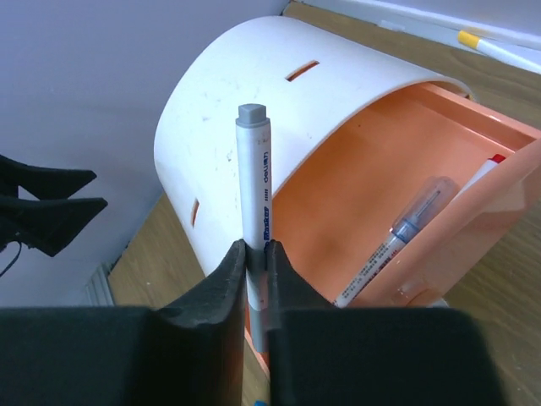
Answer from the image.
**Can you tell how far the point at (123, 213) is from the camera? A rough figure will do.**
30 in

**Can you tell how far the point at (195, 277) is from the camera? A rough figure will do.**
23 in

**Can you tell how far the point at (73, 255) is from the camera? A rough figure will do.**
29 in

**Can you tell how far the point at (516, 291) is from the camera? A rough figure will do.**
12 in

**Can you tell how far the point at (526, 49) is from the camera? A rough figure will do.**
14 in

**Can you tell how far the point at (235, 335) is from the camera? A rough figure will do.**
4 in

